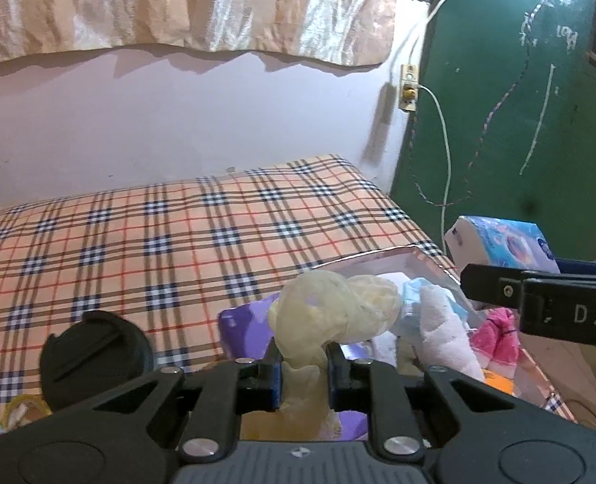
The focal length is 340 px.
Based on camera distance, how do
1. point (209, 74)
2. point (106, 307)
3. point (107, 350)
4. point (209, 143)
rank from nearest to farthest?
point (107, 350), point (106, 307), point (209, 74), point (209, 143)

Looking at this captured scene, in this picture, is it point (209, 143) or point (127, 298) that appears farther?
point (209, 143)

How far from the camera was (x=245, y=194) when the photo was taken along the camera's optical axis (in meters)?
0.573

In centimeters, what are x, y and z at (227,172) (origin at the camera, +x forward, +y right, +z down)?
(107.5, -22.7, -22.4)

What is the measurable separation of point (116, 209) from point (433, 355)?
50.0 cm

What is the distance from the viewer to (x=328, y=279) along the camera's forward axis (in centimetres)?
13.1

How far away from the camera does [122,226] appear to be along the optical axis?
1.529 feet

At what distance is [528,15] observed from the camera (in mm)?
564

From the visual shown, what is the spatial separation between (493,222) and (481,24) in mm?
925

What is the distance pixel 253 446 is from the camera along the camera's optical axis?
58 mm

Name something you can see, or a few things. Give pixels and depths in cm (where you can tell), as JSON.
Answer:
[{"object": "purple pack", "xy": [240, 325], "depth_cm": 27.2}, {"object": "clear pink-rimmed box", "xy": [431, 263]}, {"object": "pink cloth", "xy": [494, 334], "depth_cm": 31.5}, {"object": "black round lid", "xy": [94, 358], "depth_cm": 17.6}, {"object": "white cloth", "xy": [441, 329], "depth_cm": 31.6}, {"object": "crumpled pale yellow glove", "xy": [332, 307], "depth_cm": 12.5}]

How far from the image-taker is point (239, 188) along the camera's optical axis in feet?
1.926

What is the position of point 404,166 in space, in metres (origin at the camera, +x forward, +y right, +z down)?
(1.216, 0.394, -0.287)

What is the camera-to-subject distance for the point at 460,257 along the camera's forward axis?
0.175m

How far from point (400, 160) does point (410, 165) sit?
0.078m

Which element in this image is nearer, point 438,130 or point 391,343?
point 391,343

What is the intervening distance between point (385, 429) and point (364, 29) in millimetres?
1114

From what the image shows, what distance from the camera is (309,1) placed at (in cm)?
80.5
